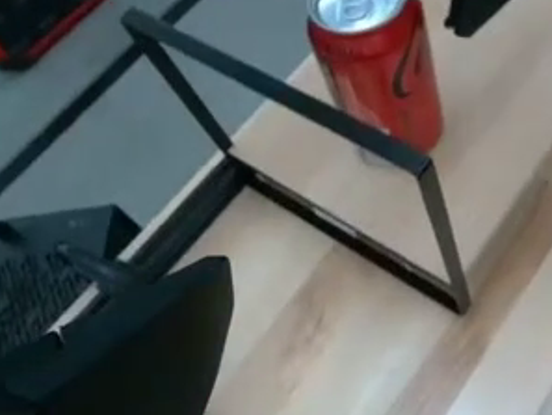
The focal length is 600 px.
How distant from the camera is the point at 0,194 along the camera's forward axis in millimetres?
1737

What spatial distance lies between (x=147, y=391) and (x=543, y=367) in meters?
0.324

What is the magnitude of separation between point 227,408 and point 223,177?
0.173 meters

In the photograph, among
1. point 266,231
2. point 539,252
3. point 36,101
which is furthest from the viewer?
point 36,101

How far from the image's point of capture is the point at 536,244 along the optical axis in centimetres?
38.5

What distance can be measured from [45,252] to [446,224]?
0.705 m

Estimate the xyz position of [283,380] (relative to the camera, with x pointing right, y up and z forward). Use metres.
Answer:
(0.007, -0.112, 0.402)

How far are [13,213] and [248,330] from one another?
141.1 cm

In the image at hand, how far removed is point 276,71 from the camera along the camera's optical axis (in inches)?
64.35

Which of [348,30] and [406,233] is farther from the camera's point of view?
[406,233]

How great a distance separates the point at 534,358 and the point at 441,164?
0.448 feet

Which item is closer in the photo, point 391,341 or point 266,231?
point 391,341

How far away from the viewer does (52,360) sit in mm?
75

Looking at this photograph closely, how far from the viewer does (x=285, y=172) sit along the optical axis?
0.432 m

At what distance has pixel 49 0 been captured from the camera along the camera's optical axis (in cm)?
190.5

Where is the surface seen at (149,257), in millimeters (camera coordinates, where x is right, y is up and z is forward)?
(-91, -37, 480)

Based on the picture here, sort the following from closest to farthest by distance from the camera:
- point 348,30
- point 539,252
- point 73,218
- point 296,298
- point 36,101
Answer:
point 348,30
point 539,252
point 296,298
point 73,218
point 36,101

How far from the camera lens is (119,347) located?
7.8 centimetres

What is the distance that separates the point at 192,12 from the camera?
1.896 metres

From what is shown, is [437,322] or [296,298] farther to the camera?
[296,298]

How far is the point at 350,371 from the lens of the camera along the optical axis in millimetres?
389

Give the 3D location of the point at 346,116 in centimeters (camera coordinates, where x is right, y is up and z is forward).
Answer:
(3.1, 3.9, 25.7)

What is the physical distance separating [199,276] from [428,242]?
284 mm
